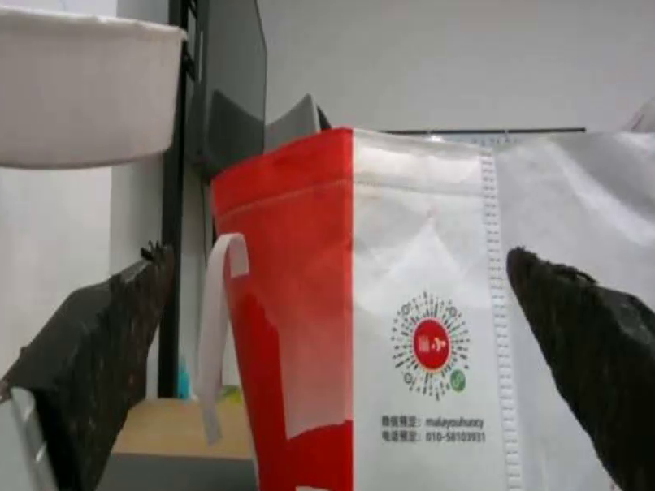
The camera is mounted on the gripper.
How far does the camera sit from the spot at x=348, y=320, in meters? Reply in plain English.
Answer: The spot at x=348, y=320 sits 0.228 meters from the camera.
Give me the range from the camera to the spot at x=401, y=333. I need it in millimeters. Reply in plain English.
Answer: Seen from the camera, the spot at x=401, y=333 lies at a depth of 228 millimeters.
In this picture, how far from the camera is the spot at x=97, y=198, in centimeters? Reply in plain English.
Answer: The depth of the spot at x=97, y=198 is 87.1 centimeters.
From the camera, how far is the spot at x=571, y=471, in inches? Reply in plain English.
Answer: The spot at x=571, y=471 lies at roughly 8.9 inches from the camera.
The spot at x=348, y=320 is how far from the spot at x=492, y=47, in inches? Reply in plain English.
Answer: In the real scene, the spot at x=492, y=47 and the spot at x=348, y=320 are separated by 90.3 inches, point to point.
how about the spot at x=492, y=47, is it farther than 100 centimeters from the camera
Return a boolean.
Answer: True
